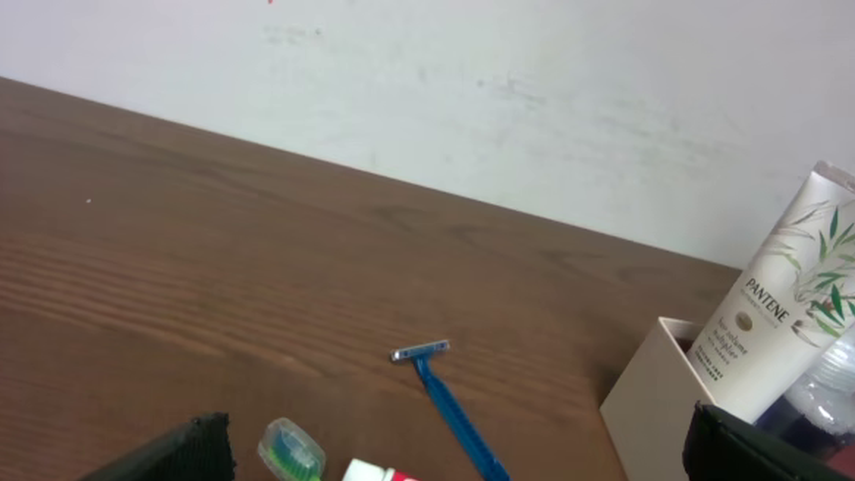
After a horizontal flip of the image, would the razor near <453, 411> sit on the right side of the toothbrush near <292, 446>?
Answer:
no
Suppose a light puff of air blows the toothbrush near <292, 446> slightly toward the camera's left. Do the toothbrush near <292, 446> and the razor near <453, 411> end up further apart or closer together?
Answer:
further apart
